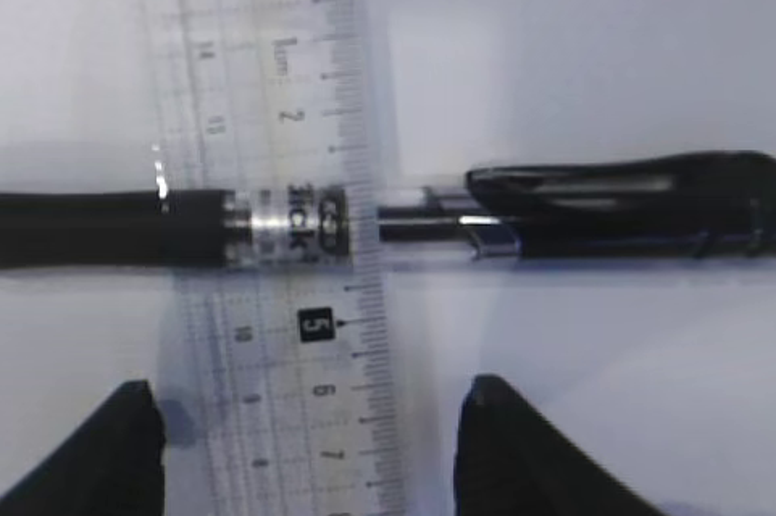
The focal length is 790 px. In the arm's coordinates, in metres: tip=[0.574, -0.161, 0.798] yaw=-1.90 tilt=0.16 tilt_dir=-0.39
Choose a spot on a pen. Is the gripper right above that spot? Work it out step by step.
Pen: pixel (326, 221)
Going straight down, the gripper lands at: (304, 400)
Error right in the picture ≈ 0.004 m
Error up in the picture ≈ 0.029 m
Picture right, in the arm's axes = (cos(yaw), sin(yaw)) = (cos(-1.90), sin(-1.90)) = (-0.323, -0.946)
Picture up, in the arm's axes = (-sin(yaw), cos(yaw)) = (0.946, -0.323)
Move = error right × picture right + error up × picture up = 0.004 × (-0.323, -0.946) + 0.029 × (0.946, -0.323) = (0.026, -0.013) m
Goal = tip + move = (0.574, -0.161) + (0.026, -0.013) = (0.600, -0.174) m
Length of the move = √(0.026² + (-0.013)²) = 0.029 m
Lined up (within 0.02 m)? 0.029 ≥ 0.02, so no
